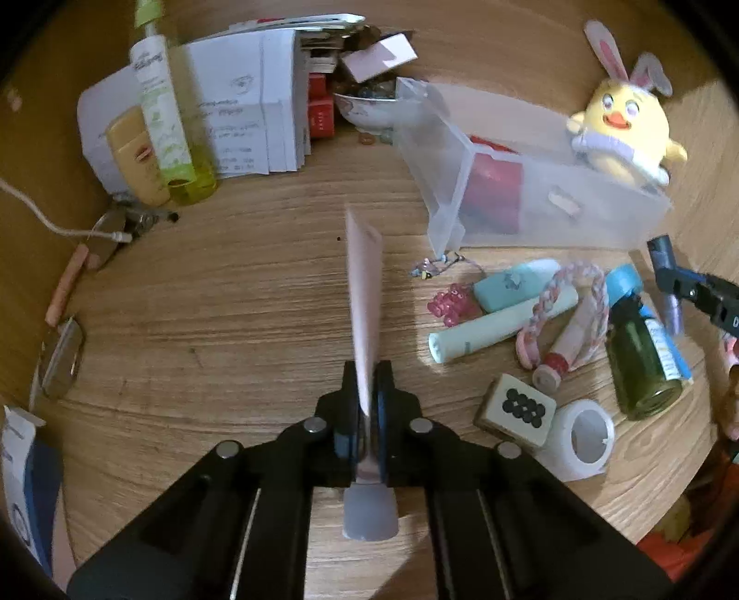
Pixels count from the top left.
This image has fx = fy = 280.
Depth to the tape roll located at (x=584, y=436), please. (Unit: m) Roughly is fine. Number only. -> 0.10
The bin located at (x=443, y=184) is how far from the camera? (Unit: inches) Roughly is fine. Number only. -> 6
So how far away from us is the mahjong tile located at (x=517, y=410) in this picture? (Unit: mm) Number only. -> 106
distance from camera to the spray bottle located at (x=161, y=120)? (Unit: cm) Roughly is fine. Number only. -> 14
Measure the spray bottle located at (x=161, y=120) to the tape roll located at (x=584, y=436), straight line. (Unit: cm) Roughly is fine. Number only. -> 34
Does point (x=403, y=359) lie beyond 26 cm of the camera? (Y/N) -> N.
